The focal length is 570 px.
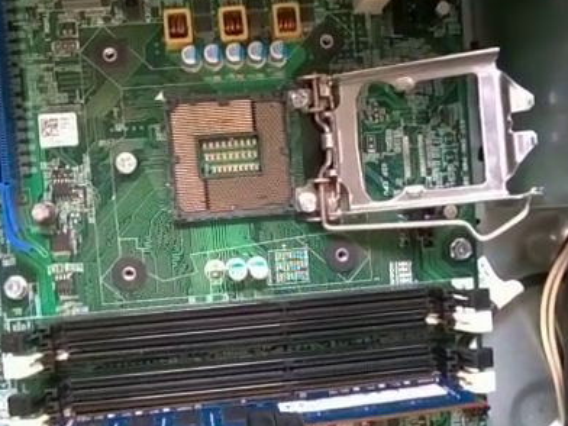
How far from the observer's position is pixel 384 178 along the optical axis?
8.14 inches

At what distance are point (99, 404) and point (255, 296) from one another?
6.5 cm

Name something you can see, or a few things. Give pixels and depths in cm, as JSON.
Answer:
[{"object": "open CPU socket", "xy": [220, 157], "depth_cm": 19.8}, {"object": "ram", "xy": [147, 423], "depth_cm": 17.4}]

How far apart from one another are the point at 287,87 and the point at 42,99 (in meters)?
0.08

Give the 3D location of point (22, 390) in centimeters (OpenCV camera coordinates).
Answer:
(-8.4, 5.7, 17.3)

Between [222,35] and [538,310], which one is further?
[538,310]

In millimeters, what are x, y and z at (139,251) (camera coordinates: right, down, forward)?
(-50, 13, 194)

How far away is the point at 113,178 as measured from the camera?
0.19 metres

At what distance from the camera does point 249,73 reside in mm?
200

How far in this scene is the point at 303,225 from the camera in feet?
0.67

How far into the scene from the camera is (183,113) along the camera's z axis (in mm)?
196

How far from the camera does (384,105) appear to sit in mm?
207

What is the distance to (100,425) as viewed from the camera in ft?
0.58

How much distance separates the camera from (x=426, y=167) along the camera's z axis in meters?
0.21

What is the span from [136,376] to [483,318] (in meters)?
0.12

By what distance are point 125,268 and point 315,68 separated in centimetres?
9.5
